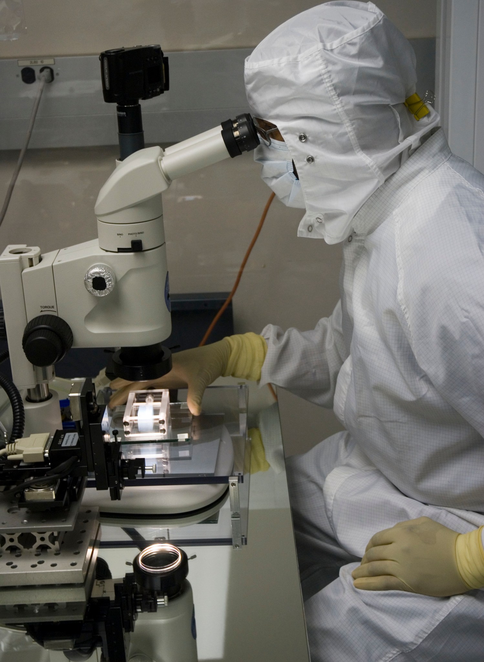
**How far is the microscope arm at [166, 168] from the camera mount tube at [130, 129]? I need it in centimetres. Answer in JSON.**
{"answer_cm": 16.5}

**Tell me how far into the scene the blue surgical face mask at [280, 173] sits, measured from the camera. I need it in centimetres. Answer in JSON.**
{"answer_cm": 154.6}

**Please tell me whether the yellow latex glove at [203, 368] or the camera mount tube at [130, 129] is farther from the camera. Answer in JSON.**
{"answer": "yellow latex glove"}

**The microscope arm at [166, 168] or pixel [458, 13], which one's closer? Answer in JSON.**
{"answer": "microscope arm at [166, 168]"}

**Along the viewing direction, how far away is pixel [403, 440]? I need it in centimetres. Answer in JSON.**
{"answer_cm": 148.4}

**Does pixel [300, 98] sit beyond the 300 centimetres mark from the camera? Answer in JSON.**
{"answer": false}

